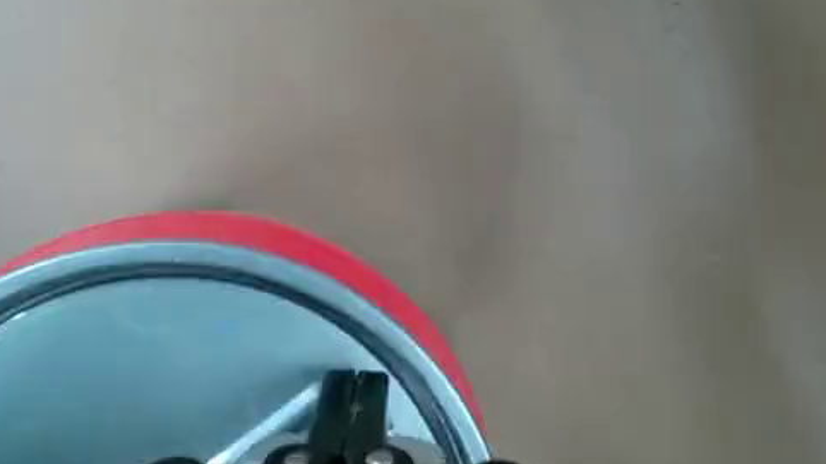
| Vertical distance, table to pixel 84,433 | 21.0 centimetres |
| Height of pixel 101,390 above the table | 21.1 centimetres |
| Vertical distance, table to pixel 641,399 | 0.0 centimetres |
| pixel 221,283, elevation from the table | 21.5 centimetres |
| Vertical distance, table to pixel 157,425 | 21.0 centimetres |
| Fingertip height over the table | 21.2 centimetres |
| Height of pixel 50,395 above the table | 21.1 centimetres |
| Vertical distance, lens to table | 36.9 centimetres |
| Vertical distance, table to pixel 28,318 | 21.3 centimetres |
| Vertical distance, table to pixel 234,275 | 21.6 centimetres |
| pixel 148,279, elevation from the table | 21.5 centimetres |
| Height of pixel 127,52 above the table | 0.0 centimetres |
